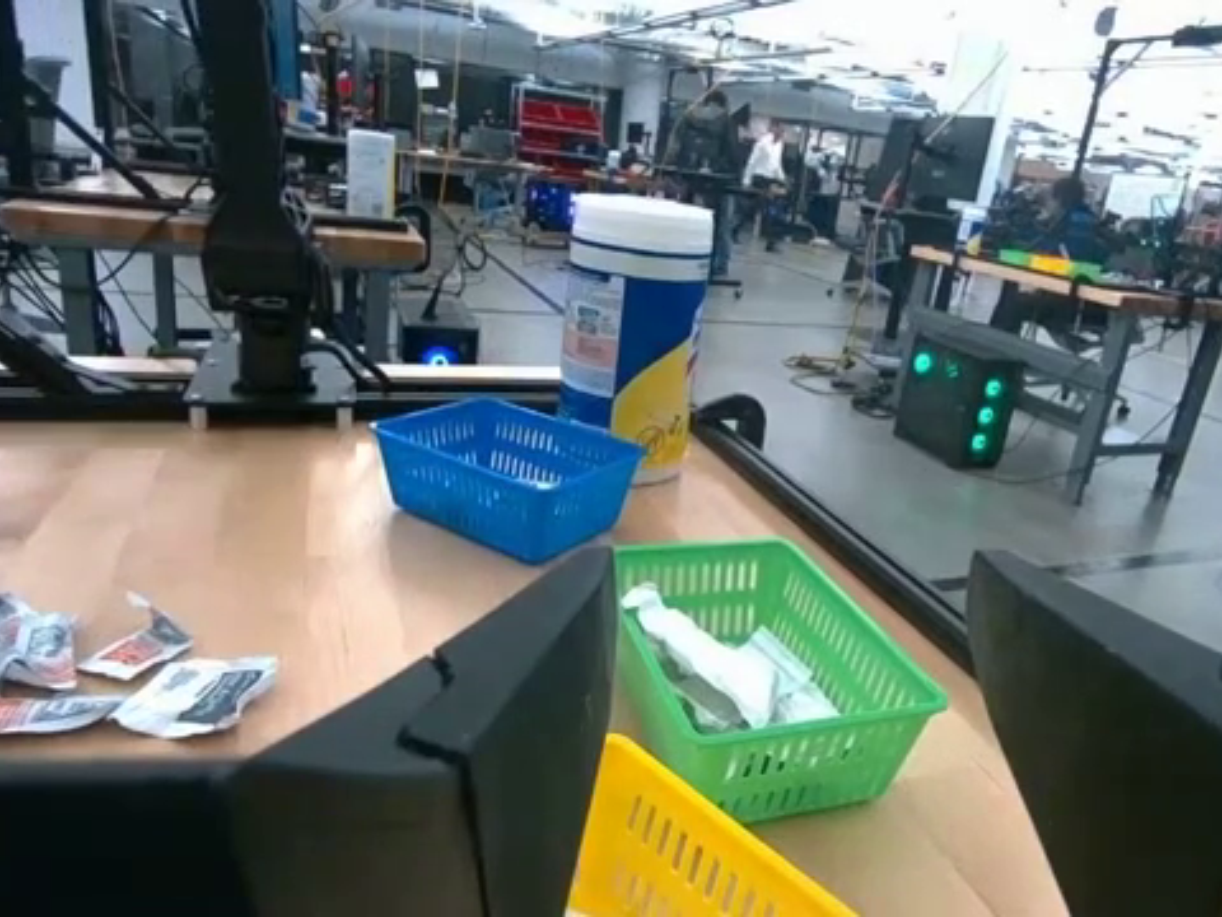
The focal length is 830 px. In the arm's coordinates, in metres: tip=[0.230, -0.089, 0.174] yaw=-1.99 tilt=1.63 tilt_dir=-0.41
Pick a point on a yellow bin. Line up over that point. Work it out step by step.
Yellow bin: at (670, 862)
Going straight down, the gripper lands: below the picture
Offset right in the picture ≈ 0.002 m
Offset up in the picture ≈ 0.117 m
Picture right, in the arm's axes = (cos(yaw), sin(yaw)) = (cos(-1.99), sin(-1.99)) = (-0.407, -0.913)
Picture up, in the arm's axes = (-sin(yaw), cos(yaw)) = (0.913, -0.407)
Move = offset right * picture right + offset up * picture up = 0.002 * (-0.407, -0.913) + 0.117 * (0.913, -0.407) = (0.106, -0.049) m
Goal = tip + move = (0.230, -0.089) + (0.106, -0.049) = (0.336, -0.138) m
Distance to move = sqrt(0.106^2 + (-0.049)^2) = 0.117 m
Lined up already (within 0.02 m)? 0.117 >= 0.02, so no
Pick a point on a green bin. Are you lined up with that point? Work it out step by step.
Green bin: at (772, 773)
Going straight down, the gripper lands: below the picture
Offset right in the picture ≈ 0.041 m
Offset up in the picture ≈ 0.185 m
Picture right, in the arm's axes = (cos(yaw), sin(yaw)) = (cos(-1.99), sin(-1.99)) = (-0.407, -0.913)
Picture up, in the arm's axes = (-sin(yaw), cos(yaw)) = (0.913, -0.407)
Move = offset right * picture right + offset up * picture up = 0.041 * (-0.407, -0.913) + 0.185 * (0.913, -0.407) = (0.152, -0.113) m
Goal = tip + move = (0.230, -0.089) + (0.152, -0.113) = (0.382, -0.202) m
Distance to move = sqrt(0.152^2 + (-0.113)^2) = 0.189 m
Lined up (within 0.02 m)? 0.189 >= 0.02, so no
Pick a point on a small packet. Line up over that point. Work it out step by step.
Small packet: at (197, 699)
Going straight down, the gripper lands: below the picture
Offset right in the picture ≈ -0.208 m
Offset up in the picture ≈ 0.215 m
Picture right, in the arm's axes = (cos(yaw), sin(yaw)) = (cos(-1.99), sin(-1.99)) = (-0.407, -0.913)
Picture up, in the arm's axes = (-sin(yaw), cos(yaw)) = (0.913, -0.407)
Move = offset right * picture right + offset up * picture up = -0.208 * (-0.407, -0.913) + 0.215 * (0.913, -0.407) = (0.281, 0.102) m
Goal = tip + move = (0.230, -0.089) + (0.281, 0.102) = (0.511, 0.013) m
Distance to move = sqrt(0.281^2 + 0.102^2) = 0.299 m
Lined up already (within 0.02 m)? 0.299 >= 0.02, so no
